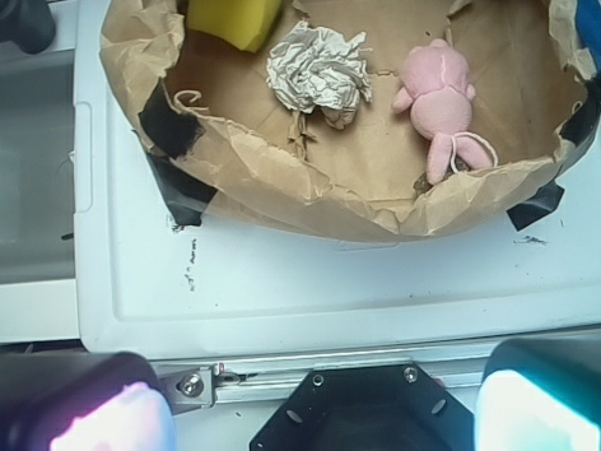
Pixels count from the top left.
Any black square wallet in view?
No
Is a pink bunny in the frame?
Yes
